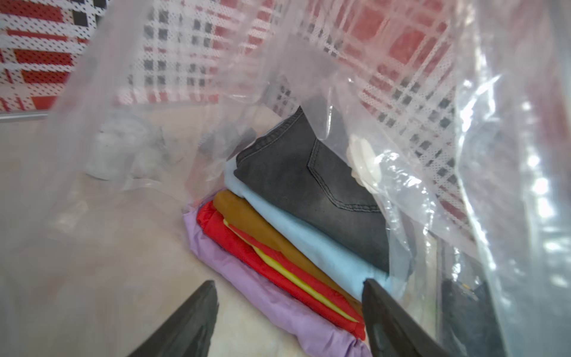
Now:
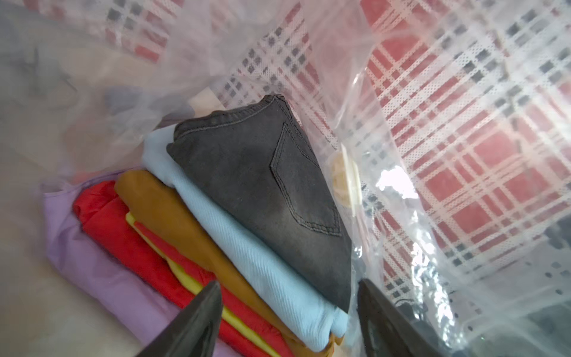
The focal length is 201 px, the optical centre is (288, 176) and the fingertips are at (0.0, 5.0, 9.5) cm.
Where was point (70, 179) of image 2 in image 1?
[192, 205]
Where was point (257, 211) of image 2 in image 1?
[300, 203]
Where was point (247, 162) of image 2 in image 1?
[287, 168]
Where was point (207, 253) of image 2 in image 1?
[274, 239]
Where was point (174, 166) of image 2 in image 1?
[241, 183]
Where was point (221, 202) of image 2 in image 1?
[274, 202]
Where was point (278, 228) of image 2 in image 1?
[318, 214]
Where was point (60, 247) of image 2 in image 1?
[196, 244]
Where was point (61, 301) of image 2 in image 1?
[203, 275]
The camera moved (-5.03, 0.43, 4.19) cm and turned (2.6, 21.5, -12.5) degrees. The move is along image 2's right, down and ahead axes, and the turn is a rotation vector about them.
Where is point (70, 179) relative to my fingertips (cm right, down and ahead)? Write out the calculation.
Match in image 1: (192, 205)
Lens distortion: small
Without the rotation = (192, 205) rotated by (-2.6, -21.5, 12.5) degrees = (64, 187)
Disparity in y = 187 - 179 = 8 px, too small to triangulate
Depth ≈ 20.0 cm
Right of the camera = (x - centre x) × depth / focal length = (70 - 288) × 20.0 / 201 = -21.7 cm
Down from the camera = (y - centre y) × depth / focal length = (179 - 176) × 20.0 / 201 = 0.3 cm
From the fingertips = (right, down, depth) - fingertips = (-21.7, 0.3, 20.0) - (0.0, 5.0, 9.5) = (-21.7, -4.7, 10.5) cm
Between the fingers? no
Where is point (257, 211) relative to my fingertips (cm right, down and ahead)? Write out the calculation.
Match in image 1: (300, 203)
Lens distortion: small
Without the rotation = (300, 203) rotated by (-2.6, -21.5, 12.5) degrees = (215, 208)
Disparity in x = 215 - 257 = -42 px
Pixels from centre = 215 - 288 = -73 px
Depth = (focal length × move right - pixels from centre × move ahead) / disparity = (201 × (-5.03) - (-73) × 4.19) / (-42) = (-1011.03 - (-305.87)) / (-42) = -705.16 / (-42) = 16.8 cm
Right of the camera ≈ -2.6 cm
Down from the camera ≈ 2.7 cm
From the fingertips = (right, down, depth) - fingertips = (-2.6, 2.7, 16.8) - (0.0, 5.0, 9.5) = (-2.6, -2.3, 7.3) cm
Between the fingers? no
